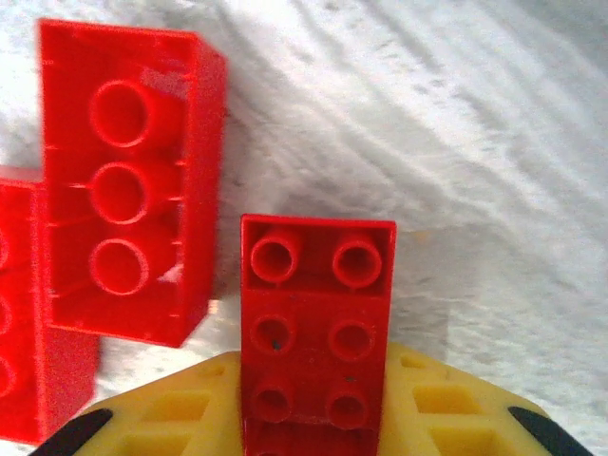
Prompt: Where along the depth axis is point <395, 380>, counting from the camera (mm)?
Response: about 73 mm

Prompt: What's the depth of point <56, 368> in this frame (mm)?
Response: about 89 mm

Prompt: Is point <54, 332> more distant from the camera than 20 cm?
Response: no

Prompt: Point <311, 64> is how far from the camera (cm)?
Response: about 8.7 cm

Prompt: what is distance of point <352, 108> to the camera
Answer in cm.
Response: about 8.8 cm

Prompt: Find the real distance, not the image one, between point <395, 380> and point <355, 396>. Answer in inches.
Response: about 0.4 in

